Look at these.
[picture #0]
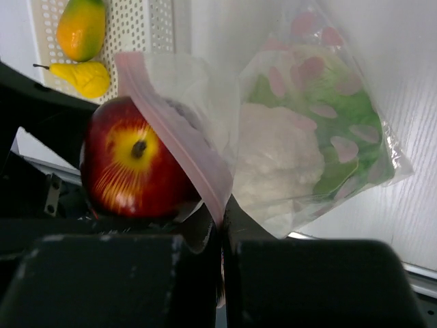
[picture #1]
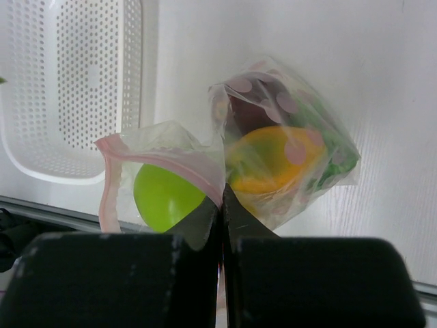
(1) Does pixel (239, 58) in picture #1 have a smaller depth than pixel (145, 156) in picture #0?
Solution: No.
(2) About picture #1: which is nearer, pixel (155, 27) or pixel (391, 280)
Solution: pixel (391, 280)
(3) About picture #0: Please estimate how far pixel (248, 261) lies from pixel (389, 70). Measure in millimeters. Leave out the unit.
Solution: 346
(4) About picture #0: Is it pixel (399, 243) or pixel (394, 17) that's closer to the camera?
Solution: pixel (394, 17)
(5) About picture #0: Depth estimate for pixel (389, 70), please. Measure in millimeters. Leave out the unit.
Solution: 299
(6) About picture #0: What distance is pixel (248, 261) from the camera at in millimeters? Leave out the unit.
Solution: 34
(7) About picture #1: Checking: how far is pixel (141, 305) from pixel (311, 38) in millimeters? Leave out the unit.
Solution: 430
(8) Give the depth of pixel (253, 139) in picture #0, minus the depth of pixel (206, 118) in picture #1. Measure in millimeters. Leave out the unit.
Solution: -112
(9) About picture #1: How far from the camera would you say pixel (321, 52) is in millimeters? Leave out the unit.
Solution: 389
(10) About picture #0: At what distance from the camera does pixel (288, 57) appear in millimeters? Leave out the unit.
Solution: 342
